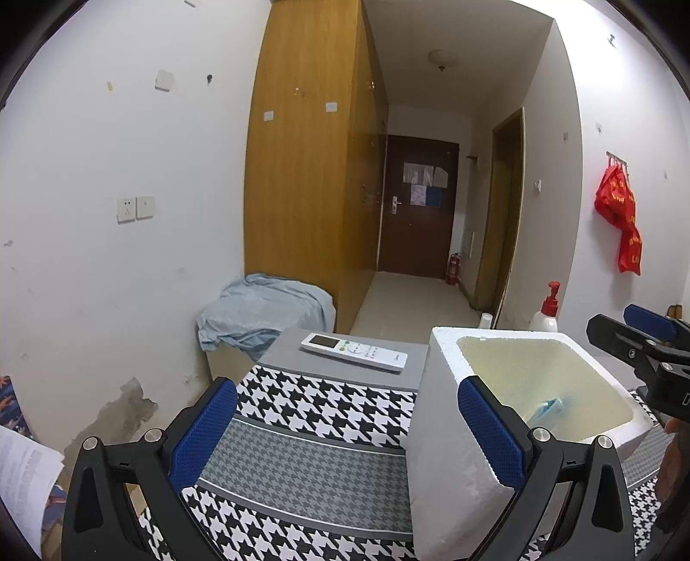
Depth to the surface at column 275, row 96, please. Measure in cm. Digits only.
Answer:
110.9
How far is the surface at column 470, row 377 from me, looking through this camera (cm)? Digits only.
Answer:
10.1
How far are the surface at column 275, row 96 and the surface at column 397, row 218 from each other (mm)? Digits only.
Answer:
2726
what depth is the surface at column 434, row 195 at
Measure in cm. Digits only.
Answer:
337.8
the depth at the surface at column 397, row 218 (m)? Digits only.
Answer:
3.597
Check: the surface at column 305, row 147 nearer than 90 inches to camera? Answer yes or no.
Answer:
yes
